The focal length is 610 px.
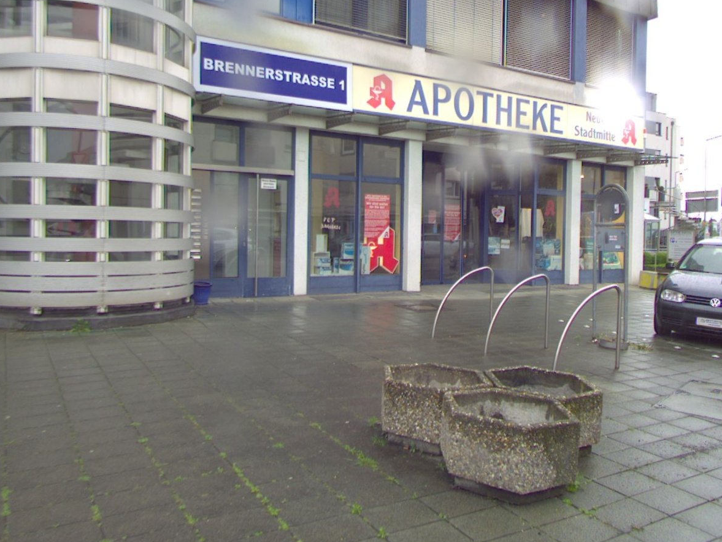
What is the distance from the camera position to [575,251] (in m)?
15.0

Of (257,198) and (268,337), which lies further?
(257,198)

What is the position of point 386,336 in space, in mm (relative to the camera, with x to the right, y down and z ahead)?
(323, 778, 7676)

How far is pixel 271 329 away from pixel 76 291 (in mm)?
2386

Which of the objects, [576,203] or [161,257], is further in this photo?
[576,203]

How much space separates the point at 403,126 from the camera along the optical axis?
444 inches

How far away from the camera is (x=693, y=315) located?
26.5 ft

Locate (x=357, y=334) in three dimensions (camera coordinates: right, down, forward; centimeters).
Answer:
(-5, 77, 774)

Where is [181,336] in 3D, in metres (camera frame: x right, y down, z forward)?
(-2.12, 0.74, 7.29)

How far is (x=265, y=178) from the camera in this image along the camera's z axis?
35.9ft

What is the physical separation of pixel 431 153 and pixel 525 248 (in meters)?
3.30

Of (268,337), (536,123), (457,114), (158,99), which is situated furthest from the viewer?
(536,123)

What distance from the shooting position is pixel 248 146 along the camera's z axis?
12.3 metres

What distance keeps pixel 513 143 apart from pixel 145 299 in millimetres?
9012

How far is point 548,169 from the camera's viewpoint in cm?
1797

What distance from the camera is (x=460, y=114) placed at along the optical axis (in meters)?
12.7

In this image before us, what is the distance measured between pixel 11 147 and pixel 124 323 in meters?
3.46

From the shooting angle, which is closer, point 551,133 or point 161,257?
point 161,257

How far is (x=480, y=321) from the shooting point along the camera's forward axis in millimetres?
9105

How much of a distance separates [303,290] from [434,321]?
3423 mm

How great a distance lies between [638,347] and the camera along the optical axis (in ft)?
25.4

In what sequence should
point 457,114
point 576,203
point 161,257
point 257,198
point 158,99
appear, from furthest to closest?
point 576,203
point 457,114
point 257,198
point 161,257
point 158,99

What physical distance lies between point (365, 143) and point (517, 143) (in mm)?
3499
